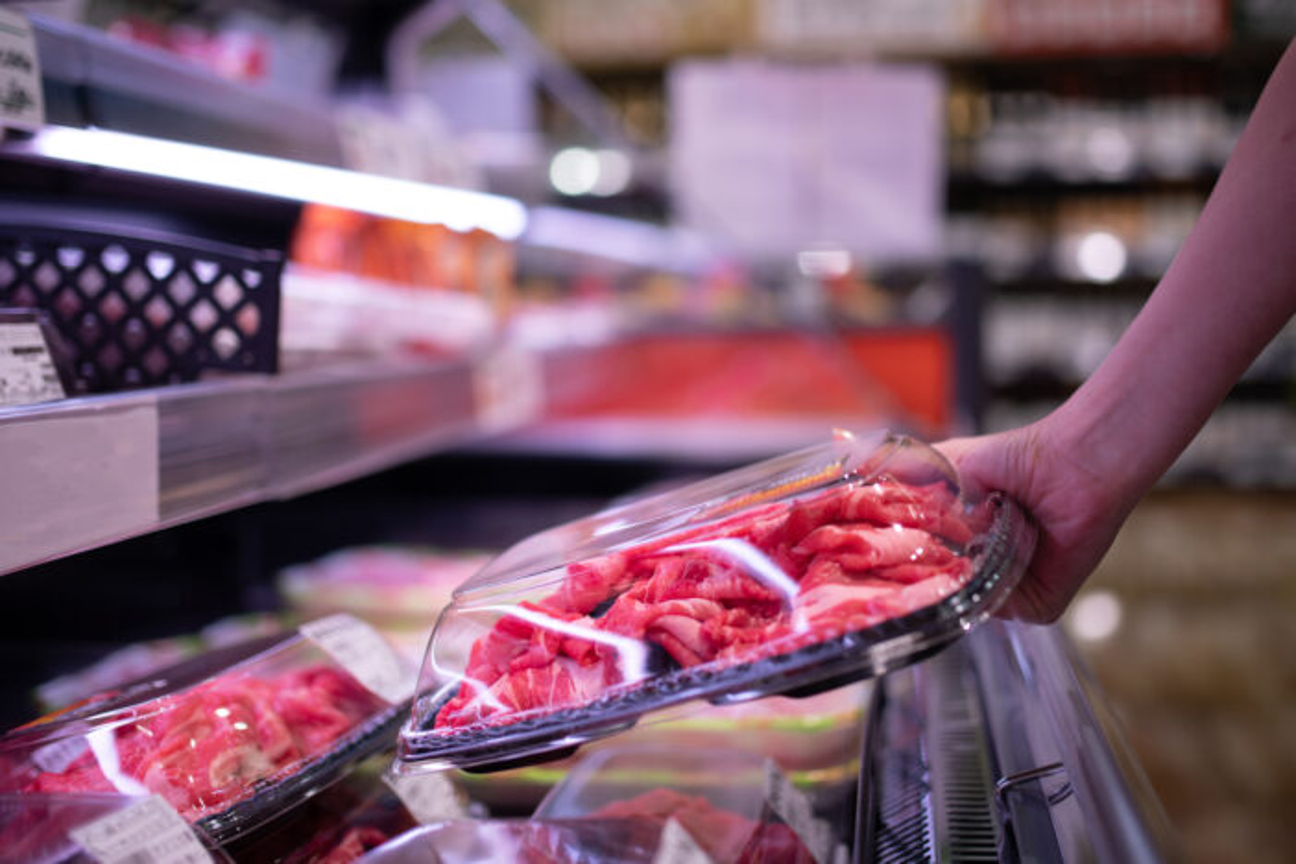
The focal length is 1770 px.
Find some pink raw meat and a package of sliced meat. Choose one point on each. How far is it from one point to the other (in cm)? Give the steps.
Pink raw meat: pixel (730, 595), depth ≈ 71.6 cm
Package of sliced meat: pixel (713, 599), depth ≈ 71.7 cm
Offset in the image plane ≈ 0.7 cm
Depth offset = 71.7 - 71.6 = 0.1 cm
Total distance = √(offset in the image plane² + depth offset²) = √(0.7² + 0.1²) = 0.7 cm
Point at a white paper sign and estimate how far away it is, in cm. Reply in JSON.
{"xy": [809, 157], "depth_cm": 342.0}
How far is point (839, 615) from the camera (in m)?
0.688
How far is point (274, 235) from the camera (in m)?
1.314
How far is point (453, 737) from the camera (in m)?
0.724
